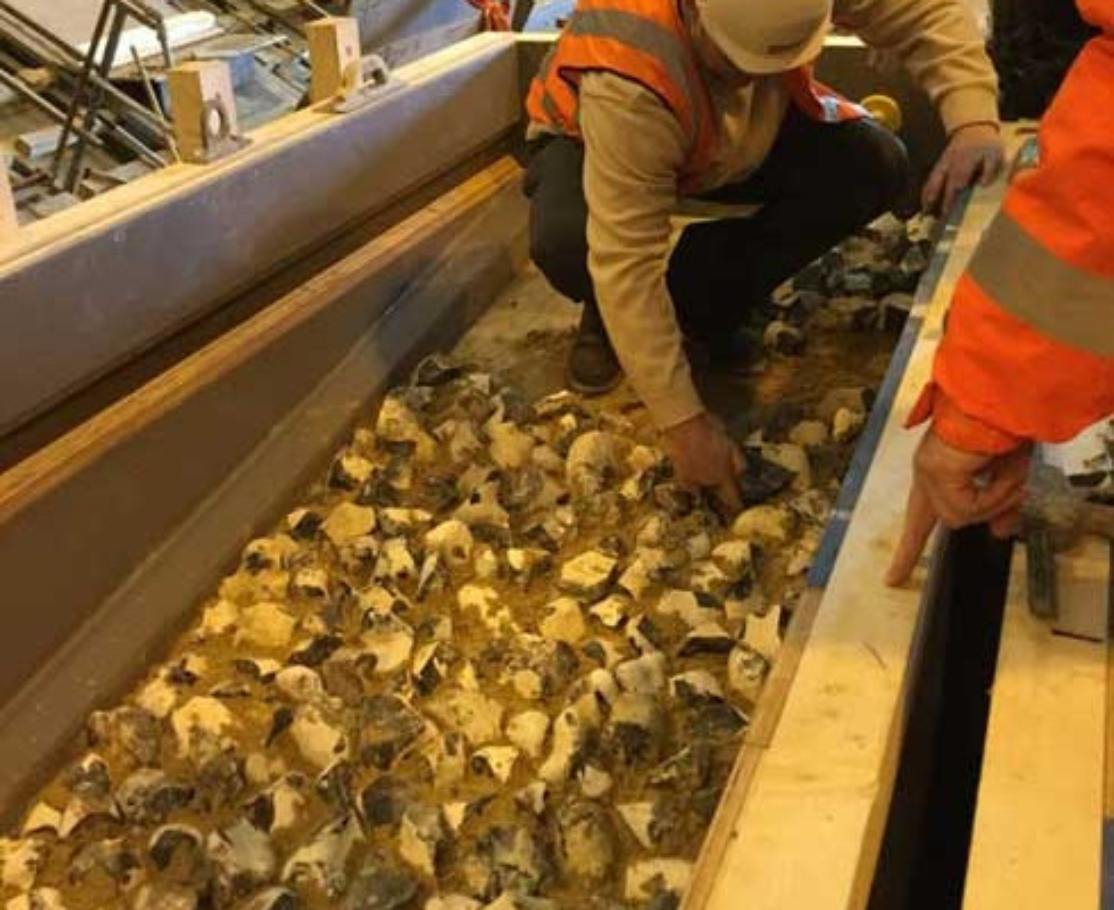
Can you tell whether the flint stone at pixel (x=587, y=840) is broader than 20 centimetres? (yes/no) no
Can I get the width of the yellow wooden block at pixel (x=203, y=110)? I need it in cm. 10 centimetres
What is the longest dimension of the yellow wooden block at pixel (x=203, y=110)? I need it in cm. 15 centimetres
